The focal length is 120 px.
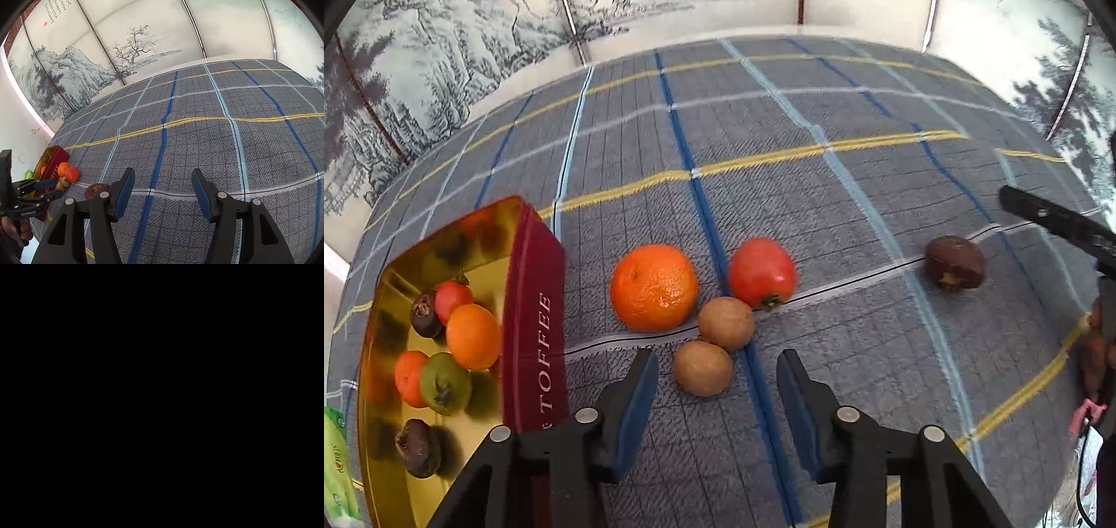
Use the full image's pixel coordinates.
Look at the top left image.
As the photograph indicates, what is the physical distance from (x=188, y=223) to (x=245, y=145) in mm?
112

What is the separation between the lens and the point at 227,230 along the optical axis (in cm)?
4.2

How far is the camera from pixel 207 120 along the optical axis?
7.15 inches

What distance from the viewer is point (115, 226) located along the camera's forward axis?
0.388ft

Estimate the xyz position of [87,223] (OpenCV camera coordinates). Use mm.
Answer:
(-115, 130, 130)

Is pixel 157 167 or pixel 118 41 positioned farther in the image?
pixel 118 41

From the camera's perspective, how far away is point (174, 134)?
0.624 feet

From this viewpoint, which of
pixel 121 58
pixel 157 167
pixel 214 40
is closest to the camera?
pixel 157 167

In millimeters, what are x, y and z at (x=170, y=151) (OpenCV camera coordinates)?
(11, 19, 171)

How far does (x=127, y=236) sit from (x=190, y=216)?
3.01 inches

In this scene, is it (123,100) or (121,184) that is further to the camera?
(123,100)

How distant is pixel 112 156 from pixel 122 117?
12.8 cm

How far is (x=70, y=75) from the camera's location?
594 mm

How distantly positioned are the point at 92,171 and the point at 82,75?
0.728 m

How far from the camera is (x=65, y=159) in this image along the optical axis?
27.6cm

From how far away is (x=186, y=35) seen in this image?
0.452 metres

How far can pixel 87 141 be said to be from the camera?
0.985ft

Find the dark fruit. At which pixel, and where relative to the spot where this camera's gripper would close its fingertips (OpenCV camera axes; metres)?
(96, 190), offset (-0.088, 0.033, 0.009)
